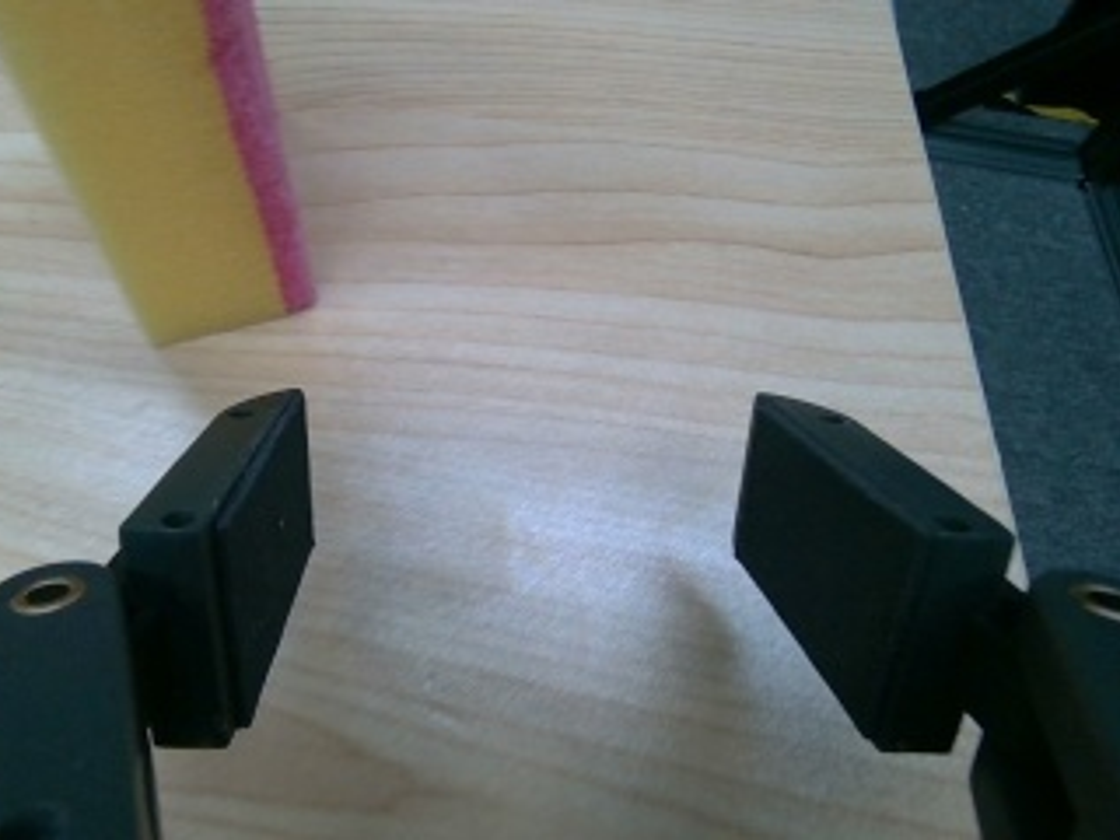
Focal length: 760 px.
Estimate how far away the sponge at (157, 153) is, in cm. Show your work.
Real span ≈ 3.0 cm
Edges: (66, 174), (278, 127)
Span in pixels = sqrt((278 - 66)^2 + (174 - 127)^2) = 217 px
Distance = focal length * real span / span in pixels = 760 * 3.0 / 217 = 10.5 cm
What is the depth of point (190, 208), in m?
0.116
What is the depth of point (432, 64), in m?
0.184
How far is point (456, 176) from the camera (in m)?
0.163
